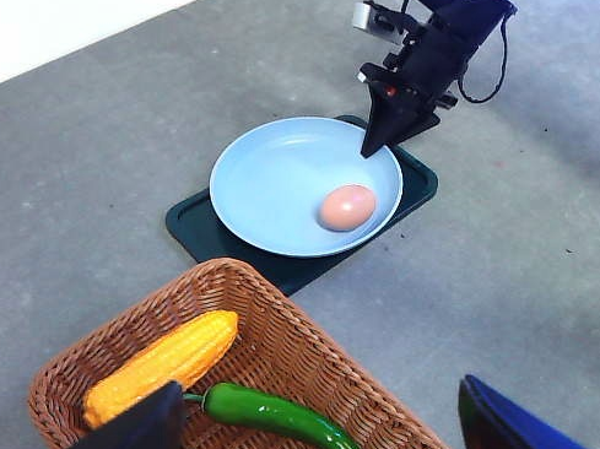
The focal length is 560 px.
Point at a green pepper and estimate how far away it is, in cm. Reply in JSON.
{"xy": [303, 422], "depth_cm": 41.8}
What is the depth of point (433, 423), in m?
0.46
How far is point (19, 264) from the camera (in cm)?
55.5
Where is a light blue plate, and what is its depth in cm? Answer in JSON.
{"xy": [271, 179], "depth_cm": 62.3}
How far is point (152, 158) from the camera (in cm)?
65.0
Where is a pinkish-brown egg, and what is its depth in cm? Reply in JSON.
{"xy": [347, 205], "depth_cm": 55.6}
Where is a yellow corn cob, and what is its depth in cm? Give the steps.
Pixel: (161, 362)
Opposite edges: (85, 422), (238, 320)
Span in pixels = √((238 − 85)² + (422 − 320)²) = 184 px
Physical span ≈ 13.6 cm
Depth = focal length × physical span ÷ span in pixels = 560 × 13.6 ÷ 184 = 41.4 cm
